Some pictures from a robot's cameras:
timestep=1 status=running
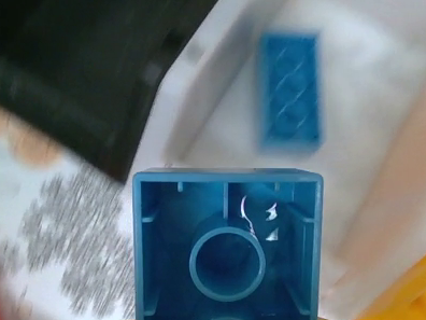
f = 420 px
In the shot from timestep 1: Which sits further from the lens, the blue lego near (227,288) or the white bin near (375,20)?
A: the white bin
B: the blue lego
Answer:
A: the white bin
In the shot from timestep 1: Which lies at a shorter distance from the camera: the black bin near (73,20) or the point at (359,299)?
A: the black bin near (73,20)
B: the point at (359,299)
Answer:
B: the point at (359,299)
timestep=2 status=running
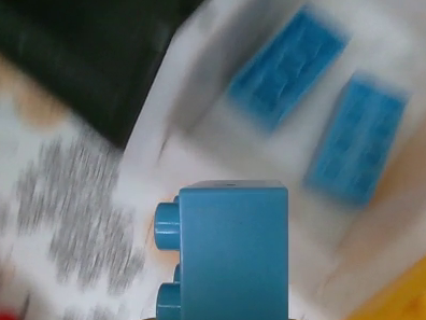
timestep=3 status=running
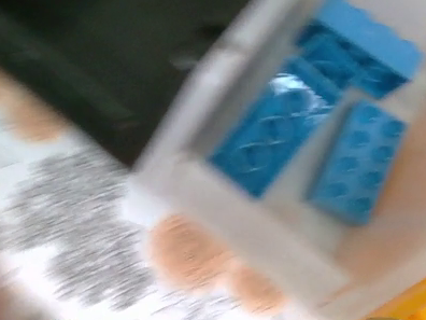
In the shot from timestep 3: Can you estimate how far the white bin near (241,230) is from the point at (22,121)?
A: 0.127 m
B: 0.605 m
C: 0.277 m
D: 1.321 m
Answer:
A: 0.127 m
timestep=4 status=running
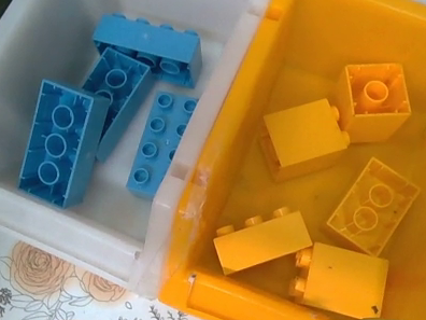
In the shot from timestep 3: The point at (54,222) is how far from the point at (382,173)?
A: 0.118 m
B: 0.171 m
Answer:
B: 0.171 m
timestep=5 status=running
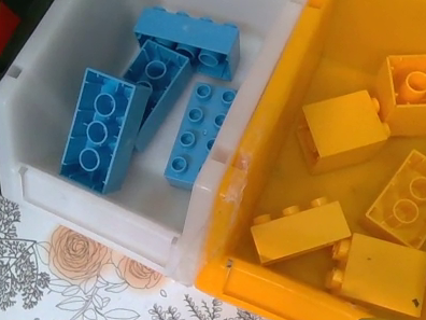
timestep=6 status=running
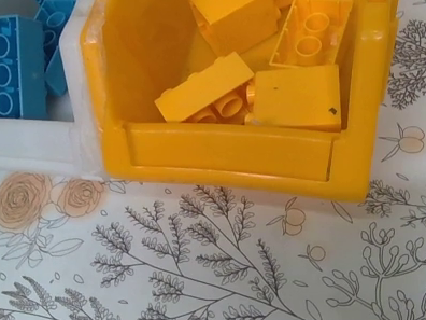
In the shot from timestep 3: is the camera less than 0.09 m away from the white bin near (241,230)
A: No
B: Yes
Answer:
A: No
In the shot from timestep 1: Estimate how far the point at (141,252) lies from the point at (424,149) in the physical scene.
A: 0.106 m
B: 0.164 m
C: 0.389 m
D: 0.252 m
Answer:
B: 0.164 m
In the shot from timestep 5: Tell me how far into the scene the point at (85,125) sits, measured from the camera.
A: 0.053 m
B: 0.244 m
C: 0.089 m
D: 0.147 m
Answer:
B: 0.244 m
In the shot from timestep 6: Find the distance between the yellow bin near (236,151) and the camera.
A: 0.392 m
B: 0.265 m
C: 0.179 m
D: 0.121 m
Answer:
C: 0.179 m
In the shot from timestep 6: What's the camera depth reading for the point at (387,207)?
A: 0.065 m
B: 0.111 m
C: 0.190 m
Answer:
C: 0.190 m
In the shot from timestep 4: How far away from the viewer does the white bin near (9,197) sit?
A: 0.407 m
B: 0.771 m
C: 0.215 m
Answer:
C: 0.215 m
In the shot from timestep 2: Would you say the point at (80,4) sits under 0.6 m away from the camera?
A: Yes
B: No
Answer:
A: Yes
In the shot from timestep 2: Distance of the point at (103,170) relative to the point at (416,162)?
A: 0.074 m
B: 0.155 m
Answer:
B: 0.155 m
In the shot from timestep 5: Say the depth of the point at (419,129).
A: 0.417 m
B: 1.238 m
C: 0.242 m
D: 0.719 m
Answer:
C: 0.242 m
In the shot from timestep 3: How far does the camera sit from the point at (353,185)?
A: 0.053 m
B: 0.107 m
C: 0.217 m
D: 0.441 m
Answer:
C: 0.217 m
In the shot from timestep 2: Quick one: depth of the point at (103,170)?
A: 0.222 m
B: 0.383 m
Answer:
A: 0.222 m
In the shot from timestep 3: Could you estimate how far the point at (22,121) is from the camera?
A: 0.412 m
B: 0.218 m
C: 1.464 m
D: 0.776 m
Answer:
B: 0.218 m
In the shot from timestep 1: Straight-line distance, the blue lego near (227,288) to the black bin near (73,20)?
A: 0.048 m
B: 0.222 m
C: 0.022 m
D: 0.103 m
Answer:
B: 0.222 m
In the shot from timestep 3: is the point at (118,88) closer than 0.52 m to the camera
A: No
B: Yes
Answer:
B: Yes
